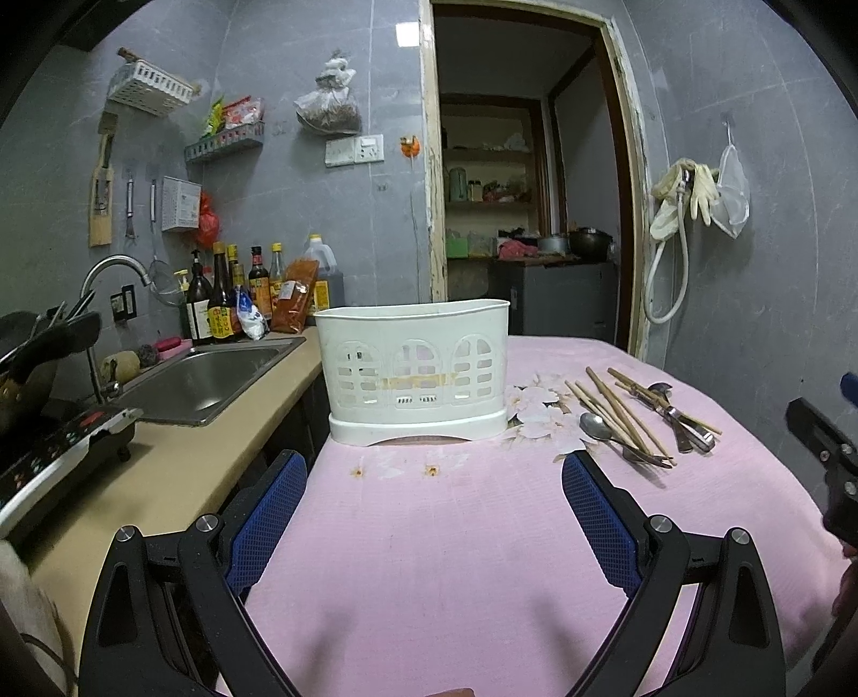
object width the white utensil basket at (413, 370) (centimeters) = 17.6
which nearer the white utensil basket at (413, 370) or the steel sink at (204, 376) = white utensil basket
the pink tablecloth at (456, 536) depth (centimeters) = 19.6
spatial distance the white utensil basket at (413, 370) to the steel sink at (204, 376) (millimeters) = 680
